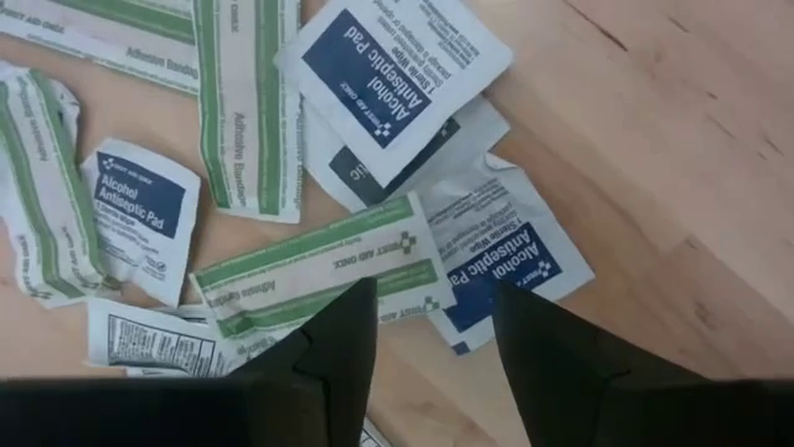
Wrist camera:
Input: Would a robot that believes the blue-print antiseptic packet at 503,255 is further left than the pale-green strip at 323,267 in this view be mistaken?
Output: yes
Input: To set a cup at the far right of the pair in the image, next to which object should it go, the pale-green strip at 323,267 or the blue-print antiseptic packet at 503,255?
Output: the blue-print antiseptic packet
